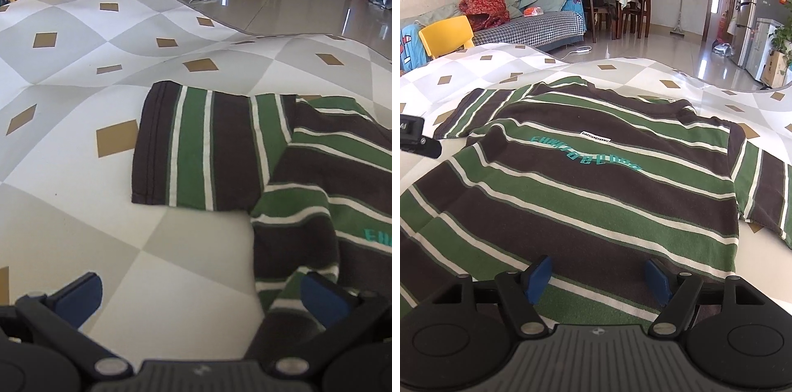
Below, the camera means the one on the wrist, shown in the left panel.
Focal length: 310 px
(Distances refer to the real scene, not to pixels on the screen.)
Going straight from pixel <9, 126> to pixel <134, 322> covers 317 millimetres.
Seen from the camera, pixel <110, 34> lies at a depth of 555 millimetres.
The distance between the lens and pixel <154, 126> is 295 millimetres.
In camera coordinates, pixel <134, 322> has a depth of 180 millimetres.
